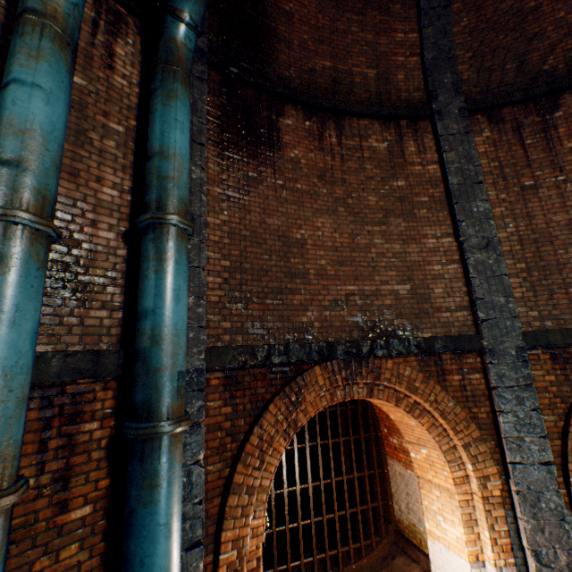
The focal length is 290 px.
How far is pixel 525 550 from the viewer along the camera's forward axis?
14.4ft

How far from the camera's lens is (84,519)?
8.71 feet

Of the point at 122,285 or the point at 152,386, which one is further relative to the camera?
the point at 122,285

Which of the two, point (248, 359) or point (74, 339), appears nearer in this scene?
point (74, 339)

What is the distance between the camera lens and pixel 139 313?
9.78ft

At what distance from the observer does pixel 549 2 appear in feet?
19.8

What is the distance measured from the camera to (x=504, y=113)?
20.0 ft

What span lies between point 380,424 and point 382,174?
6.14m

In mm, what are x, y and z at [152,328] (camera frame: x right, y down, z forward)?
(-1350, 429, 2891)

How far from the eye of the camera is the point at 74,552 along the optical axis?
2.56m

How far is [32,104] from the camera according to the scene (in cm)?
247

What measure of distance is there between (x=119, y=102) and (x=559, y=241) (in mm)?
7624

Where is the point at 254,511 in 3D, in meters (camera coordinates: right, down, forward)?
(-0.41, 2.90, 3.68)

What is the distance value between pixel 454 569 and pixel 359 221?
610cm

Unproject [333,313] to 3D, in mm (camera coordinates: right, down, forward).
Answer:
(824, 469, 4926)

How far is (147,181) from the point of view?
3354 mm

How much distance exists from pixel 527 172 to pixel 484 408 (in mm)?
4688

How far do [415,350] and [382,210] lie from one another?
2757mm

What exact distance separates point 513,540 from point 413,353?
3163mm

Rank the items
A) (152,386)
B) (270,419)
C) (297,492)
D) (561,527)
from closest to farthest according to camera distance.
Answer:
(152,386)
(270,419)
(561,527)
(297,492)

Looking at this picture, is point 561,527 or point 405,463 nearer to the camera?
point 561,527

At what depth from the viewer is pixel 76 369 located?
2.75 meters

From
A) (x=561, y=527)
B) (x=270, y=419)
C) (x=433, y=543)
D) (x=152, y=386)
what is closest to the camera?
(x=152, y=386)
